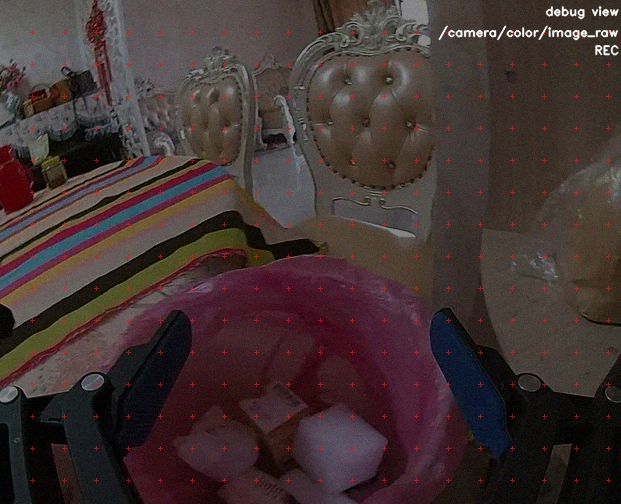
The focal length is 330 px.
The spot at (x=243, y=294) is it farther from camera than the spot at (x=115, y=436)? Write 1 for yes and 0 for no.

1

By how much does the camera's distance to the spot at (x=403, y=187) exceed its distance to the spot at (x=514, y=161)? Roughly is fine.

~63 centimetres

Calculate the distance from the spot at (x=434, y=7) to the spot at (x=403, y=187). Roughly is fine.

~67 centimetres

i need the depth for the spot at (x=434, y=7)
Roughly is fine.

~21 centimetres

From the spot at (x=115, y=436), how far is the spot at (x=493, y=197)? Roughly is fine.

~30 centimetres

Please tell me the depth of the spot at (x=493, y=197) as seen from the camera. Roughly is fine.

~26 centimetres

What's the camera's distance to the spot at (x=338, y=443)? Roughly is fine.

~25 centimetres

